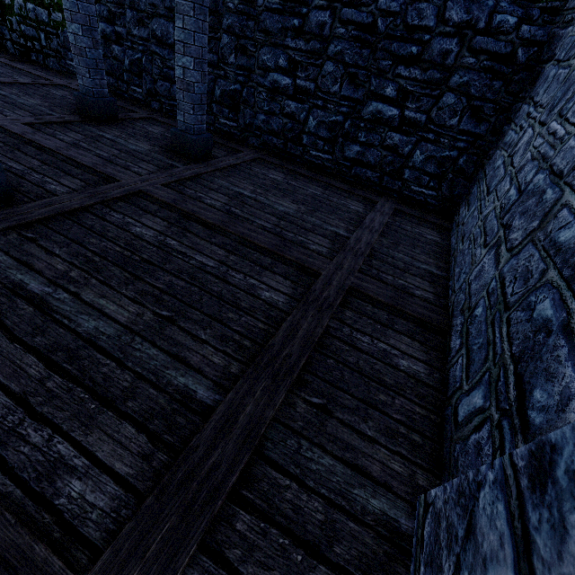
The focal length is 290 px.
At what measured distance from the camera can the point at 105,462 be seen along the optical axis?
1.46 metres

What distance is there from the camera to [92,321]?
2096mm

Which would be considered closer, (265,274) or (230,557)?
(230,557)

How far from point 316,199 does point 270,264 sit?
2295 mm

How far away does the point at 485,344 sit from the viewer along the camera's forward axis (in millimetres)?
2004

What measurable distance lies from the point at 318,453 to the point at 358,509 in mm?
331

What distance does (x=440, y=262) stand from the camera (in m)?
4.02

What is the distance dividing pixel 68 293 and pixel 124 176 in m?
2.41

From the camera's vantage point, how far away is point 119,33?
729 cm

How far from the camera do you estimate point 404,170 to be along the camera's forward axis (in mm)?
5539

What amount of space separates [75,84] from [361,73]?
25.0 feet

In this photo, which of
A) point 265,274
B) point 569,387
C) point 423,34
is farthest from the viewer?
point 423,34

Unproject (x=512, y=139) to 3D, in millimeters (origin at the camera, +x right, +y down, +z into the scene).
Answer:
(3093, -2031, 3951)

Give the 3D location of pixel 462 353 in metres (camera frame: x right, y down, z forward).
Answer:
(1.40, 0.53, 2.30)

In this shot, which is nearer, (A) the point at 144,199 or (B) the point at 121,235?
(B) the point at 121,235

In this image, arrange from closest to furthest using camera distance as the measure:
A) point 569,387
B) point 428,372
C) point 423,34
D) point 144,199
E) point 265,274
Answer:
point 569,387
point 428,372
point 265,274
point 144,199
point 423,34

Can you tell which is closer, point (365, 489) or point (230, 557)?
point (230, 557)

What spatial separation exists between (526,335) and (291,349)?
4.80 feet

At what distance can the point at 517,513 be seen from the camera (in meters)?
0.82

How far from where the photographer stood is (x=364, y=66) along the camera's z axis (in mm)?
5160

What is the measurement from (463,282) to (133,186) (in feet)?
13.8

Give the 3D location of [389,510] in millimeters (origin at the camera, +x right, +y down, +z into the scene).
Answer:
(551, 1207, 1554)

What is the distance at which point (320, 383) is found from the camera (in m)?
2.09
